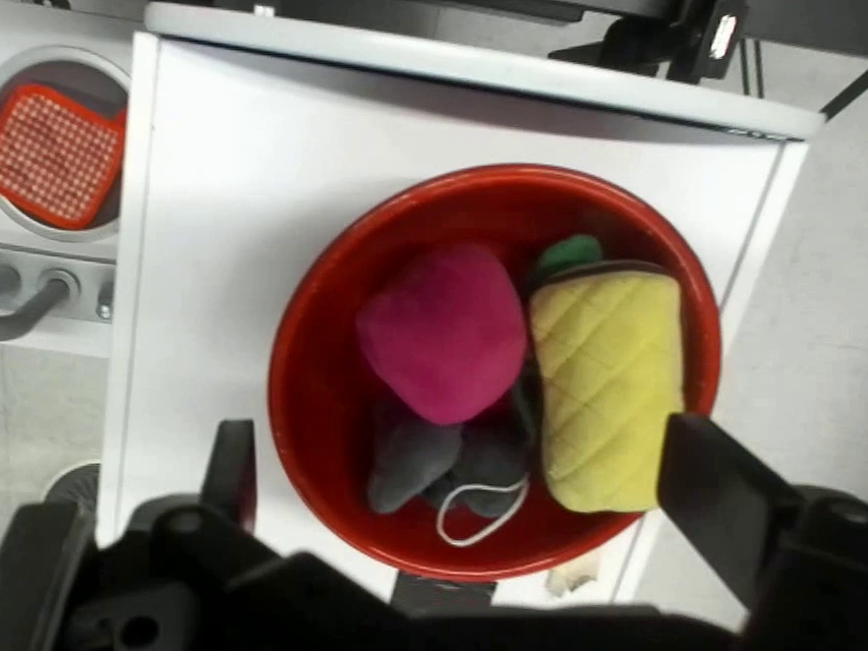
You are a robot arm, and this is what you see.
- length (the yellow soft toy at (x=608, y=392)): 8 cm
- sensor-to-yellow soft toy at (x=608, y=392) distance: 24 cm
